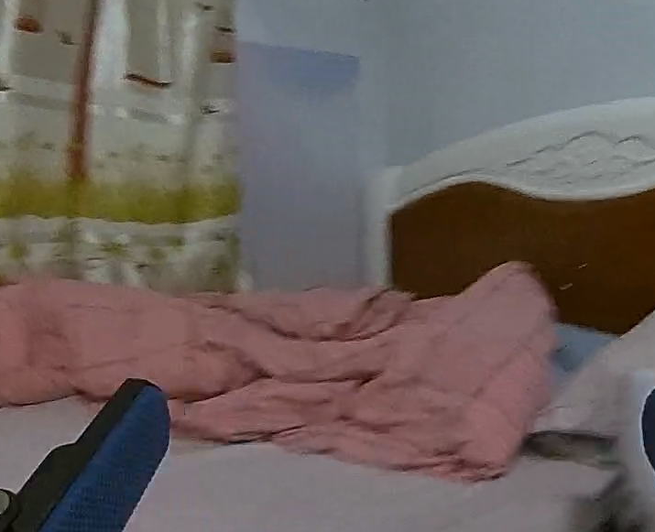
1. Is it the crumpled pink quilt @ x=185, y=352 or the surface at x=569, y=472 that's closer to the camera?
a) the surface at x=569, y=472
b) the crumpled pink quilt @ x=185, y=352
a
2. is the surface at x=398, y=238 behind the surface at x=183, y=44 depth-wise
a) No
b) Yes
b
3. Does the surface at x=311, y=447 appear closer to the camera than the surface at x=477, y=41 in this picture?
a) Yes
b) No
a
4. Range to the surface at x=328, y=136?
a) 157.2 cm
b) 323.8 cm
a
5. Tell me how far into the scene the surface at x=331, y=379 sits, measured from the camera.
a) 82.1 cm
b) 46.0 cm
a
6. The crumpled pink quilt @ x=185, y=352 is how far from the surface at x=311, y=447?
a) 26.3 cm
b) 16.3 cm
a
